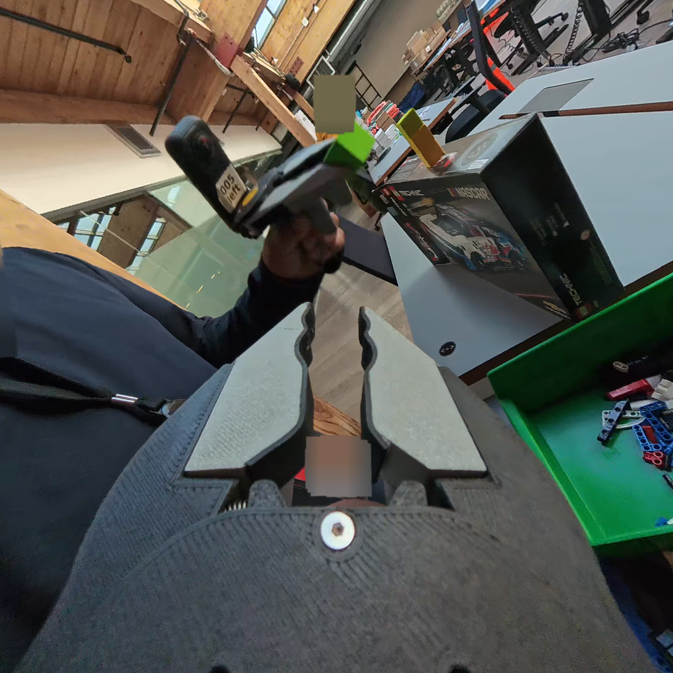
[request] From the camera, how far is the green tray @ column 568, row 455? Tell me briefly.
[reply] 36.6 cm or so.
[request] Give me the depth of the black printed box @ column 502, row 222. Tell me briefly.
[reply] Close to 33.3 cm.
[request] What's the camera depth reading for the ochre block @ column 428, row 147? Tell me briefly.
[reply] Roughly 41.4 cm from the viewpoint.
[request] Are the camera and the grey table @ column 455, row 309 less than 85 cm apart?
[reply] yes
[request] What's the distance from my viewpoint to the surface at column 506, row 64? Answer in a sentence.
[reply] It's about 412.4 cm away.
[request] Work out how far the yellow-green block @ column 409, row 123 is from the camera's viewpoint. Tell me briefly.
[reply] 40.3 cm or so.
[request] Work out how far the surface at column 600, row 556 is from the camera's viewpoint. Tell me briefly.
[reply] Approximately 27.7 cm.
